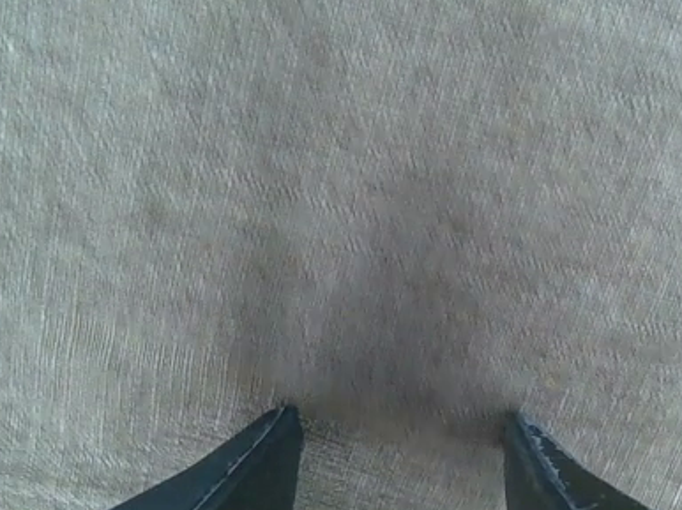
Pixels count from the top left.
Depth estimate for pixel 90,246, please. Roughly is fine.
Pixel 90,246 sits about 6 inches away.
How far away from the viewer does pixel 313,290 sit? Roughly is fine.
About 6 inches.
Give me the depth of pixel 610,117. Roughly is fine.
It's about 5 inches away.
If I'm looking through this camera, how far away is pixel 612,299? Roughly is fine.
About 5 inches from the camera.
How far into the scene is pixel 310,367, counting from the camera? Roughly is fine.
Looks like 6 inches.
